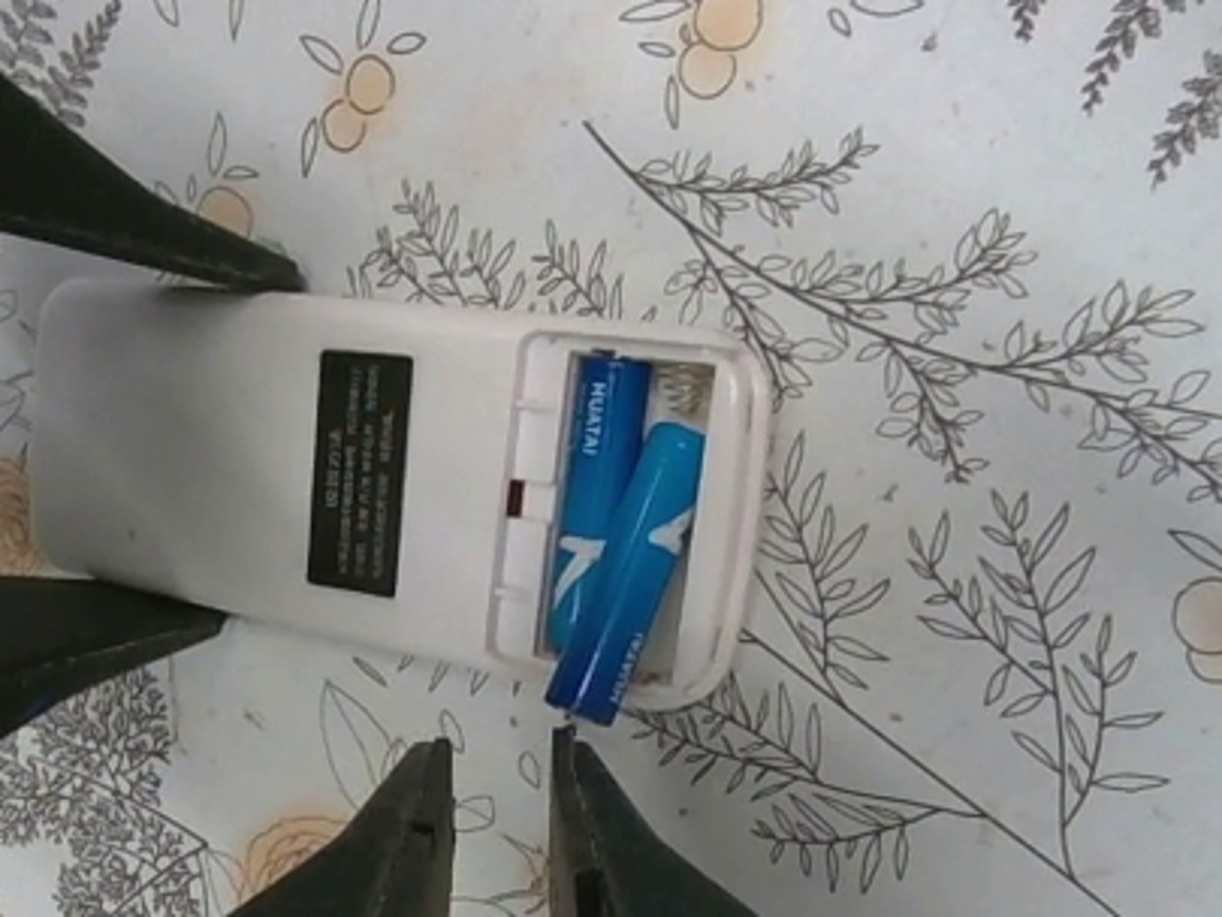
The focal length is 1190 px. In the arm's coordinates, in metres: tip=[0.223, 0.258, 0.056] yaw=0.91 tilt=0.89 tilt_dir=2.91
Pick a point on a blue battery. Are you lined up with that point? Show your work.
Blue battery: at (662, 499)
Spot straight below the gripper: (627, 715)
Offset right in the image ~ 0.012 m
Offset up in the image ~ 0.033 m
Image right, in the arm's axes = (cos(yaw), sin(yaw)) = (cos(0.91), sin(0.91)) = (0.614, 0.790)
Image up, in the arm's axes = (-sin(yaw), cos(yaw)) = (-0.790, 0.614)
Move = offset right * image right + offset up * image up = 0.012 * (0.614, 0.790) + 0.033 * (-0.790, 0.614) = (-0.019, 0.030) m
Goal = tip + move = (0.223, 0.258) + (-0.019, 0.030) = (0.204, 0.288) m
Distance to move = sqrt((-0.019)**2 + 0.030**2) = 0.036 m
Lined up (within 0.02 m)? 0.036 >= 0.02, so no
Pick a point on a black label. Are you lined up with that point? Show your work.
Black label: at (366, 384)
Spot straight below the gripper: (627, 715)
Offset right in the image ~ -0.034 m
Offset up in the image ~ 0.051 m
Image right, in the arm's axes = (cos(yaw), sin(yaw)) = (cos(0.91), sin(0.91)) = (0.614, 0.790)
Image up, in the arm's axes = (-sin(yaw), cos(yaw)) = (-0.790, 0.614)
Move = offset right * image right + offset up * image up = -0.034 * (0.614, 0.790) + 0.051 * (-0.790, 0.614) = (-0.061, 0.004) m
Goal = tip + move = (0.223, 0.258) + (-0.061, 0.004) = (0.162, 0.262) m
Distance to move = sqrt((-0.061)**2 + 0.004**2) = 0.061 m
Lined up (within 0.02 m)? 0.061 >= 0.02, so no
